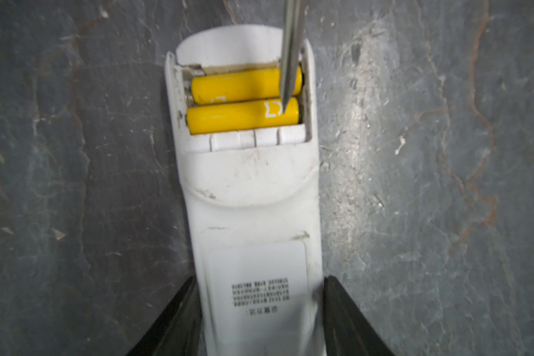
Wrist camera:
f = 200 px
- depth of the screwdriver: 0.059 m
